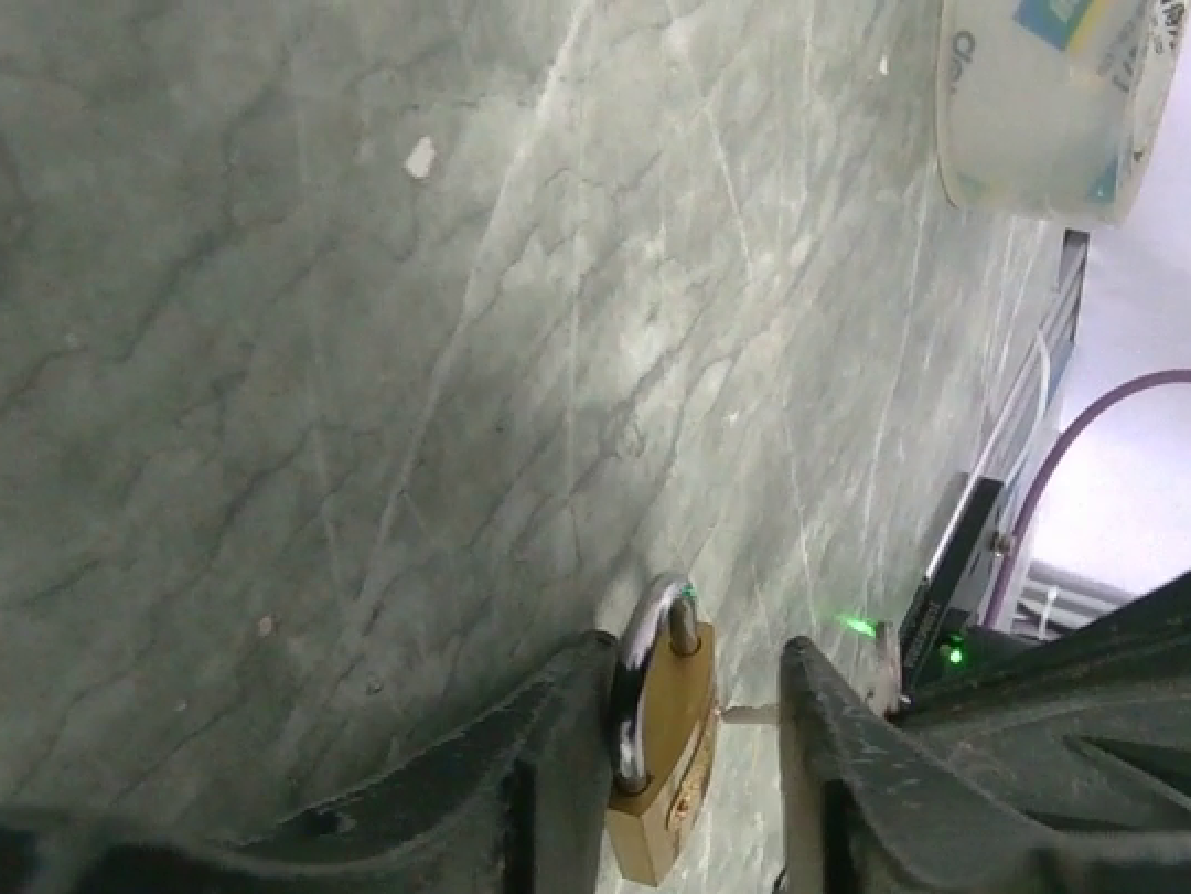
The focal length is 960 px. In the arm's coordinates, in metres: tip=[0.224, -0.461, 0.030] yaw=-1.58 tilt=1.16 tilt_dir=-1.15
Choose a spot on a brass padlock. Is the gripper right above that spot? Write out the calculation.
Brass padlock: pixel (667, 707)
Going straight down, the gripper lands at: (655, 636)
Gap right in the picture ≈ -0.002 m
Gap up in the picture ≈ -0.011 m
Picture right, in the arm's axes = (cos(yaw), sin(yaw)) = (cos(-1.58), sin(-1.58)) = (-0.009, -1.000)
Picture up, in the arm's axes = (-sin(yaw), cos(yaw)) = (1.000, -0.009)
Move = gap right * picture right + gap up * picture up = -0.002 * (-0.009, -1.000) + (-0.011) * (1.000, -0.009) = (-0.011, 0.002) m
Target = tip + move = (0.224, -0.461) + (-0.011, 0.002) = (0.213, -0.459) m
Length of the move = sqrt((-0.011)^2 + 0.002^2) = 0.011 m
Lined up (within 0.02 m)? 0.011 < 0.02, so yes
